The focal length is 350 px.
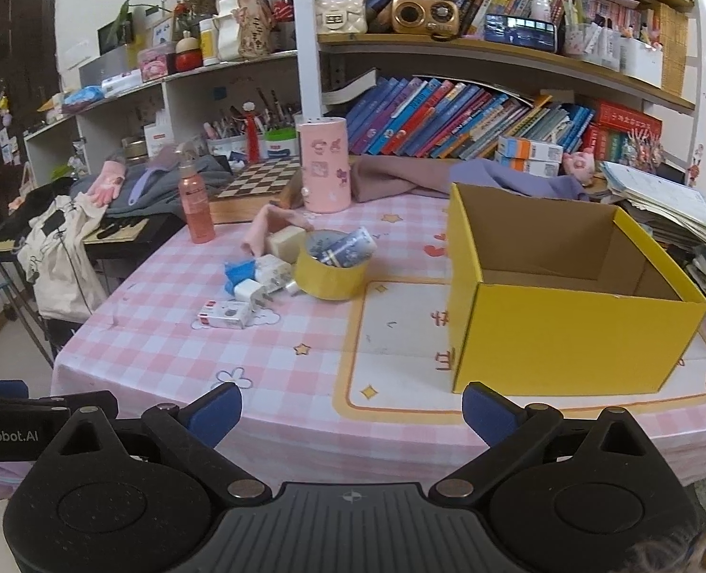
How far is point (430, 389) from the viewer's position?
0.30 meters

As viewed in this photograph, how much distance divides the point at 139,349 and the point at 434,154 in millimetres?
707

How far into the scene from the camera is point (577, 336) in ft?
0.77

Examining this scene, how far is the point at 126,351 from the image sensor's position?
0.34 m

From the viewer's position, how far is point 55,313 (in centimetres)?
63.0

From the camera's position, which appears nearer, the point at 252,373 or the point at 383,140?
the point at 252,373

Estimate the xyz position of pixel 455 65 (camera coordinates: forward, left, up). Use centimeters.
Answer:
(73.3, -25.4, 55.3)

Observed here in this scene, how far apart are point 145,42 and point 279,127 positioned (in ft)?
2.07

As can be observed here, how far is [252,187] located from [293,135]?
0.25 m

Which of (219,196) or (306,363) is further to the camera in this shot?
(219,196)

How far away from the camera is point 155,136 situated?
84.7 centimetres

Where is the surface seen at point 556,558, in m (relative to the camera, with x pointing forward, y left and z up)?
(0.034, -0.030, -0.039)

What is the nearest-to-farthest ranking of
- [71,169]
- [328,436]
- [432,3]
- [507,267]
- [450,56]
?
1. [328,436]
2. [507,267]
3. [432,3]
4. [450,56]
5. [71,169]

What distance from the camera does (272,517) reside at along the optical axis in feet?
0.15

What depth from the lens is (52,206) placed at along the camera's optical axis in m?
0.62

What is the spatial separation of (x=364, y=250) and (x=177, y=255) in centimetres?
31.8

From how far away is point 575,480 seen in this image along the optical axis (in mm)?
50

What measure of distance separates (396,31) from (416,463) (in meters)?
0.73

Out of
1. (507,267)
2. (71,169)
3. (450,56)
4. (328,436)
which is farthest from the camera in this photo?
(71,169)

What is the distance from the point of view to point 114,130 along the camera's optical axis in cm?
94.7

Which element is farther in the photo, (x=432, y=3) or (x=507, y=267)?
(x=432, y=3)

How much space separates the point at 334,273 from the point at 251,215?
0.29 m

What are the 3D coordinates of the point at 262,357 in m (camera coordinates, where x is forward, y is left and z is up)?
(0.335, 0.089, -0.069)
